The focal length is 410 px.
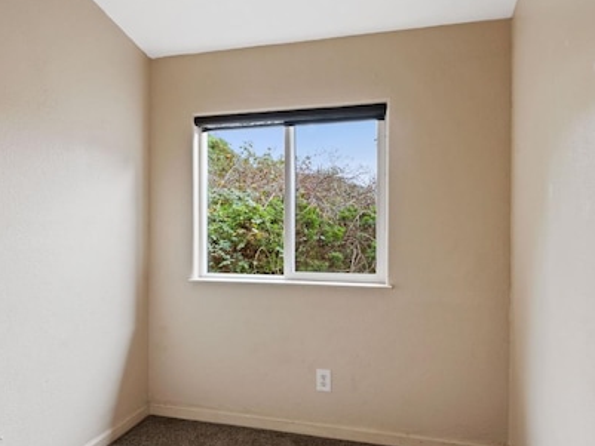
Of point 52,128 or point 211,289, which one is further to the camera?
point 211,289

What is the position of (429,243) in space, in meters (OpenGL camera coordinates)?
(0.70, -0.11, -2.16)

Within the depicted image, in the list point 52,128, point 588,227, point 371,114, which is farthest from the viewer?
point 371,114

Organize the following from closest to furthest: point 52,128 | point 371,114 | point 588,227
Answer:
point 588,227 < point 52,128 < point 371,114

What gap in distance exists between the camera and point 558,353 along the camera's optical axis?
4.43 ft

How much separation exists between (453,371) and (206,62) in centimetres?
226

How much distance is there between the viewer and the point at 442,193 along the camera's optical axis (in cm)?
214

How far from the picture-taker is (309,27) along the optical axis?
2255 millimetres

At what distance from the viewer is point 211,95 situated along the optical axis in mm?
2530

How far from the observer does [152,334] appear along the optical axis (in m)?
2.59

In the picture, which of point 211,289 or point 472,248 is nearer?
point 472,248

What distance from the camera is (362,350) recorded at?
223 cm

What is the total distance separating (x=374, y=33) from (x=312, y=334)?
1.70 metres

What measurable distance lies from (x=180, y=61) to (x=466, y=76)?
1.68 m

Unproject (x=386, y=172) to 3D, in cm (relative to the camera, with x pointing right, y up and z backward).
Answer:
(49, 28, -227)

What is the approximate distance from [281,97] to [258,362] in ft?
5.11

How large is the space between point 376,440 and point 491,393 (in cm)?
66

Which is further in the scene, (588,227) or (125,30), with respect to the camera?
(125,30)

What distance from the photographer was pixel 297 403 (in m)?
2.33

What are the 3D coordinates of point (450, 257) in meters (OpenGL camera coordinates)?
(0.80, -0.18, -2.13)

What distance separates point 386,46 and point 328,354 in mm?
1725

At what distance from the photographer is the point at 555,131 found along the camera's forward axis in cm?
140

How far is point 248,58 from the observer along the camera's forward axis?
8.09ft
